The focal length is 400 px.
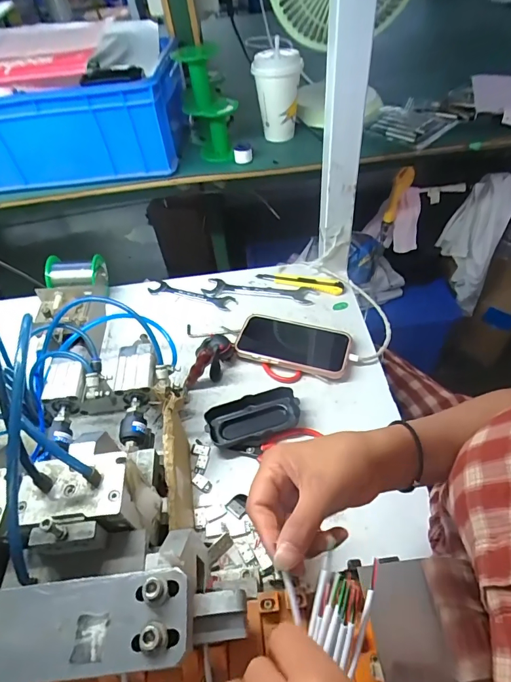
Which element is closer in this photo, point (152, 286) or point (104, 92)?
point (104, 92)

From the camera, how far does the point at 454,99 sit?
69.8 centimetres

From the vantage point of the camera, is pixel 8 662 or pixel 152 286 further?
pixel 152 286

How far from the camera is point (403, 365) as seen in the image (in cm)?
66.7

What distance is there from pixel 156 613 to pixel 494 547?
7.50 inches

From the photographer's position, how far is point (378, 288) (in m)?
1.023

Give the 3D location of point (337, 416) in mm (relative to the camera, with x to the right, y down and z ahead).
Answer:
(99, 92, 487)

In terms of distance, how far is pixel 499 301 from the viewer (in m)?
1.063

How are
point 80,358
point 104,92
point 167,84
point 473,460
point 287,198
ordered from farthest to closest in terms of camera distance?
point 287,198, point 167,84, point 104,92, point 80,358, point 473,460

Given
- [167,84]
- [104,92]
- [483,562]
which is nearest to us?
[483,562]

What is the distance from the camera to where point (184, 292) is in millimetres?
646

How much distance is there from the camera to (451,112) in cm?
66.7

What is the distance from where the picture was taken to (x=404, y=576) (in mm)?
252

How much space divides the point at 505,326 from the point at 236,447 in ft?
3.024

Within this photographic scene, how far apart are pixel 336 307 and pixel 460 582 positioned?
0.393 meters

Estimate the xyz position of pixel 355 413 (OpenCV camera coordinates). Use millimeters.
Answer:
(121, 88, 487)

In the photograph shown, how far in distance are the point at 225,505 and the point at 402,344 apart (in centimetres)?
80.2

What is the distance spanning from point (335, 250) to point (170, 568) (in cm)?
50.5

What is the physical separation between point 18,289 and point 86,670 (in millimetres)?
1358

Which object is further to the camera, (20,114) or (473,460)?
(20,114)

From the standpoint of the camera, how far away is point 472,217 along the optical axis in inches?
34.67

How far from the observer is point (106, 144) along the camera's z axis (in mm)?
574

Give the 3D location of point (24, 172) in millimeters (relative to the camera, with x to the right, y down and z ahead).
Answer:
(-351, -255, 609)
